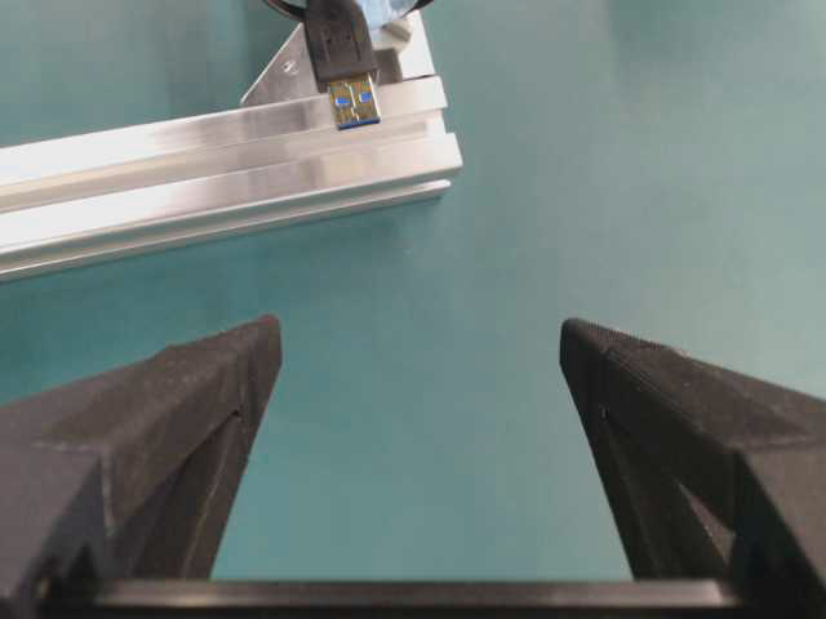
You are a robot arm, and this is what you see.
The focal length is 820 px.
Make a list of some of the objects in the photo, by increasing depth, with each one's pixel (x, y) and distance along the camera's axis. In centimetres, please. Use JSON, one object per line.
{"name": "black USB connector", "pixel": [338, 39], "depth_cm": 21.4}
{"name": "silver metal bracket", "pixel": [282, 157], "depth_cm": 24.3}

